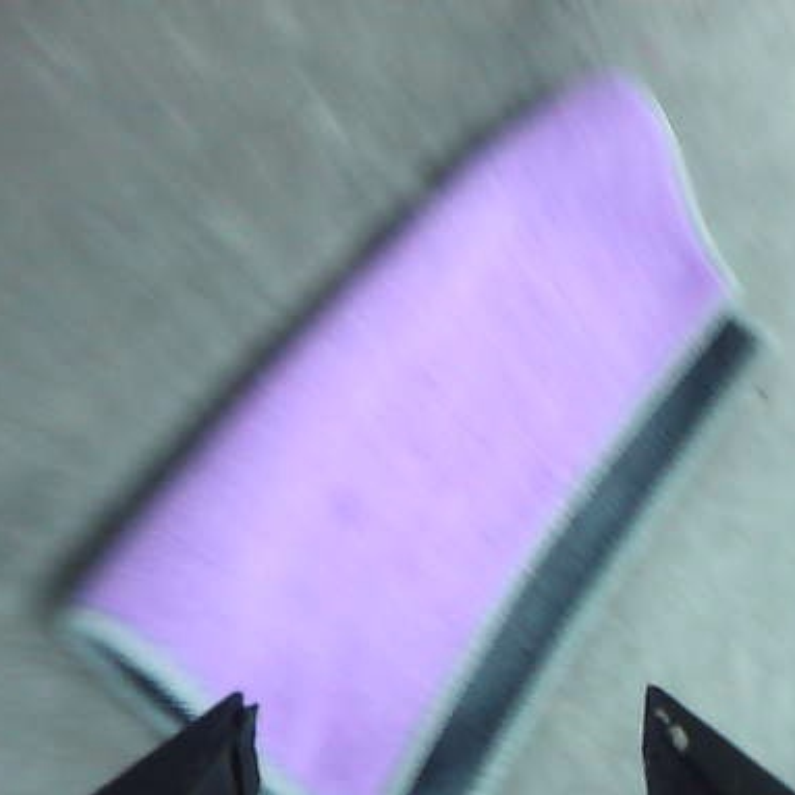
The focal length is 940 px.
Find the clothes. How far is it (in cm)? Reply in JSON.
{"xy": [420, 478], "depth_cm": 27.5}
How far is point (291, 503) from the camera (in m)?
0.249
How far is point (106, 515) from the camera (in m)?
0.237
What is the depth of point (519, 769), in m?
0.298
